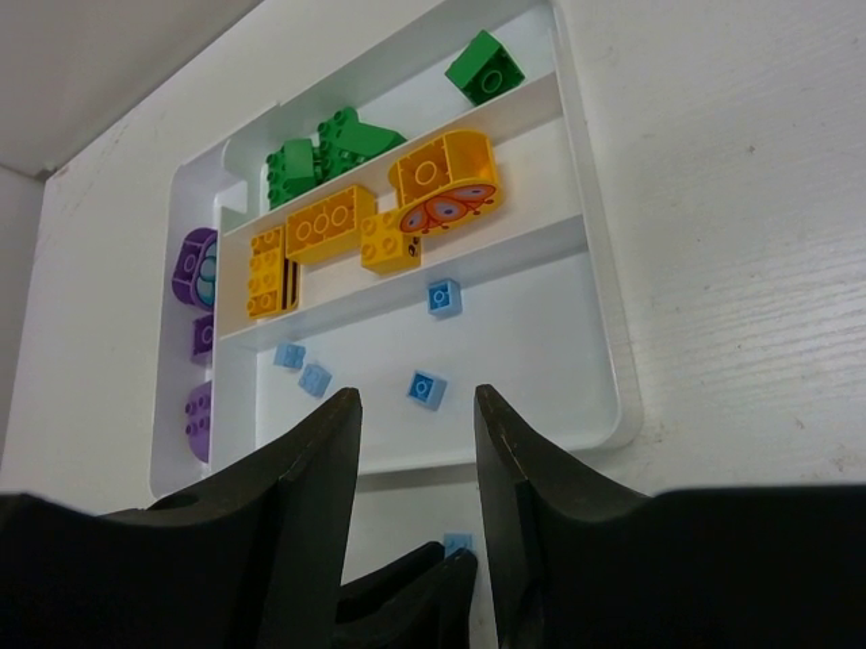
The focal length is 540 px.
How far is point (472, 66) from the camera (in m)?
0.29
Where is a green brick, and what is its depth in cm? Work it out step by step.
Position in the image: (485, 73)
Edge pixels: (464, 93), (505, 52)
Apparent span = √((505 - 464)² + (93 - 52)²) = 58 px
Physical span ≈ 3.0 cm
Depth = focal length · physical span / apparent span = 540 · 3.0 / 58 = 27.9 cm
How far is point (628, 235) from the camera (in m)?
0.26
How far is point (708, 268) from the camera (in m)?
0.23
